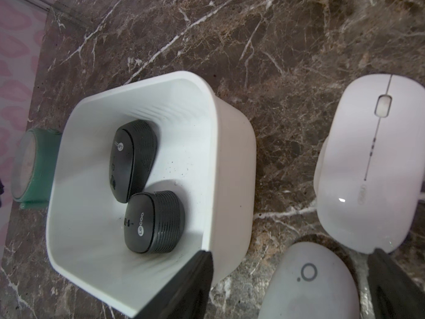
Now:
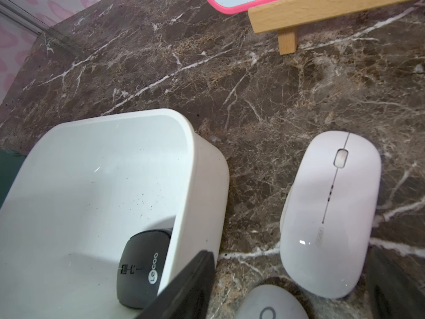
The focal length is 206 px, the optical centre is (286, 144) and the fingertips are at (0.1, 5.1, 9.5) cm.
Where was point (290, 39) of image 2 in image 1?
out of view
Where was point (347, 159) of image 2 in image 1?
[390, 106]
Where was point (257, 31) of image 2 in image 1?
out of view
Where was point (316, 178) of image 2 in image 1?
[355, 131]
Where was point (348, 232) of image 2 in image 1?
[394, 188]
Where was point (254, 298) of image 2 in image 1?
[293, 254]
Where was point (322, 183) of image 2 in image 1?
[362, 136]
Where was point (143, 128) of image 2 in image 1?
[162, 95]
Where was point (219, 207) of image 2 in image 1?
[249, 170]
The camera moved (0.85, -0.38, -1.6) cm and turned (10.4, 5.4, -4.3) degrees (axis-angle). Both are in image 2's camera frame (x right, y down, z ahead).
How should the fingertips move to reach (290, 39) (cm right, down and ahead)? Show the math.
Match in image 1: out of view, so can't triangulate
Depth ≈ 21.9 cm
Right of the camera ≈ 0.4 cm
Down from the camera ≈ -10.5 cm
Offset = (right, down, depth) - fingertips = (0.4, -10.5, 21.9) - (0.1, 5.1, 9.5) = (0.3, -15.6, 12.4) cm
Between the fingers? no
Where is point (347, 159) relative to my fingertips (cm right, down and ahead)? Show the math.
Match in image 1: (390, 106)
Lens distortion: small
With the camera's turn undone = (390, 106) rotated by (-10.4, -5.4, 4.3) degrees = (367, 151)
Disparity in x = 367 - 347 = 20 px
Pixels from centre = 367 - 286 = 81 px
Depth = (focal length · move right - pixels from centre · move ahead) / disparity = (206 · 0.85 - 81 · (-1.6)) / 20 = (175.1 - (-129.6)) / 20 = 304.7 / 20 = 15.2 cm
Right of the camera = (x - centre x) · depth / focal length = (347 - 286) · 15.2 / 206 = 4.5 cm
Down from the camera = (y - centre y) · depth / focal length = (159 - 144) · 15.2 / 206 = 1.1 cm
Offset = (right, down, depth) - fingertips = (4.5, 1.1, 15.2) - (0.1, 5.1, 9.5) = (4.4, -4.0, 5.7) cm
Between the fingers? no
